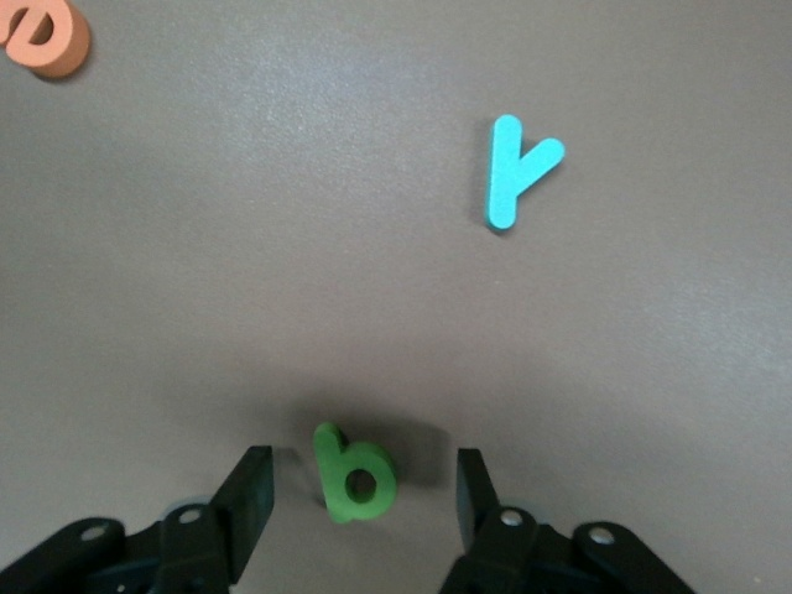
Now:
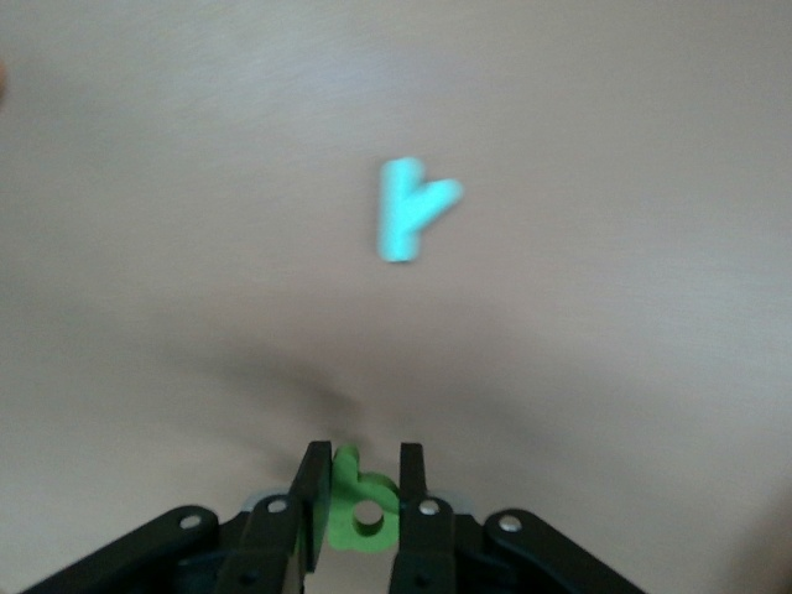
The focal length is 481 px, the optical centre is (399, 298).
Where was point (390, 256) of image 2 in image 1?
[484, 226]
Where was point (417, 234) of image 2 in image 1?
[516, 201]
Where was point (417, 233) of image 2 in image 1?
[516, 199]
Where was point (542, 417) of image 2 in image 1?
[658, 417]
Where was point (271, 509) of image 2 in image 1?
on the gripper
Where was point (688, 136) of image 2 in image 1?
out of view
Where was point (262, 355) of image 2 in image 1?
[339, 337]
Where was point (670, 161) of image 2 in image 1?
out of view
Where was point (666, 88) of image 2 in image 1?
out of view
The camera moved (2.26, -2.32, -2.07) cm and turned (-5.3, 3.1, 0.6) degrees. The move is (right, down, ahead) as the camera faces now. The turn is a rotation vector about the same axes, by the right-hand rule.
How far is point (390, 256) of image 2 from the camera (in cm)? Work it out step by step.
Match in image 1: (484, 226)
Lens distortion: small
Corrected for the turn = (484, 226) rotated by (5.3, -3.1, -0.6) degrees = (458, 180)
Shift in y = 180 - 256 = -76 px
Pixels from centre = 180 - 298 = -118 px
Depth = (focal length * move down - pixels from centre * move ahead) / shift = (481 * (-2.32) - (-118) * (-2.07)) / (-76) = (-1115.92 - 244.26) / (-76) = -1360.18 / (-76) = 17.9 cm
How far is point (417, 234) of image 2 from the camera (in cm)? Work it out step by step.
Match in image 1: (516, 201)
Lens distortion: small
Corrected for the turn = (516, 201) rotated by (5.3, -3.1, -0.6) degrees = (490, 154)
Shift in y = 154 - 234 = -80 px
Pixels from centre = 154 - 298 = -144 px
Depth = (focal length * move down - pixels from centre * move ahead) / shift = (481 * (-2.32) - (-144) * (-2.07)) / (-80) = (-1115.92 - 298.08) / (-80) = -1414 / (-80) = 17.7 cm
